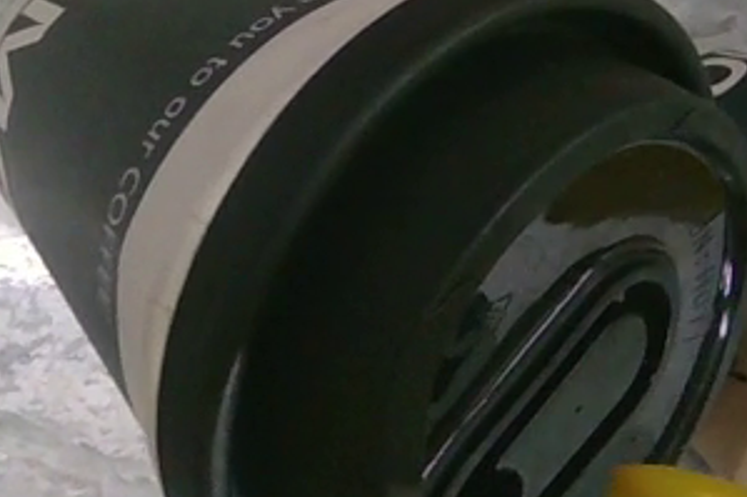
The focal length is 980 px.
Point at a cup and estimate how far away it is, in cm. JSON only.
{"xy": [393, 243], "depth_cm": 9.2}
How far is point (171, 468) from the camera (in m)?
0.10
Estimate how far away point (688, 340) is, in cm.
12.4
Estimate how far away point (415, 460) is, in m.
0.09
